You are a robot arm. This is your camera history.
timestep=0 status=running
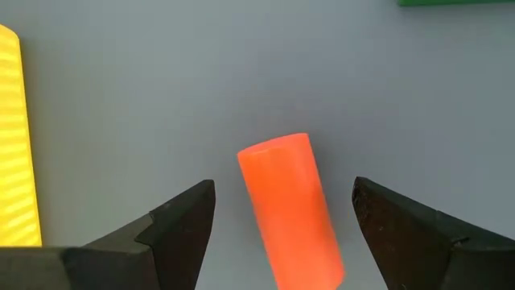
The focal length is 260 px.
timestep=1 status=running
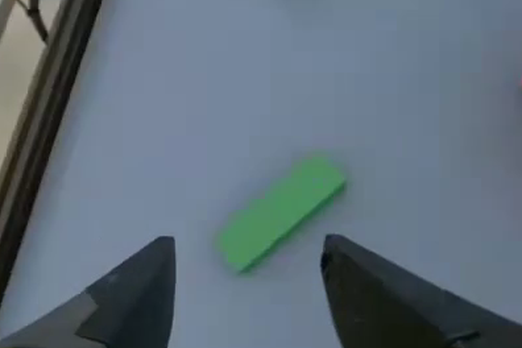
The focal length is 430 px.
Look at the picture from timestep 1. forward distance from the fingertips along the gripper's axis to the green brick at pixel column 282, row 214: 109 mm.
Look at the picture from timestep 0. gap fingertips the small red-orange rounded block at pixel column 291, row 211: 11 mm.
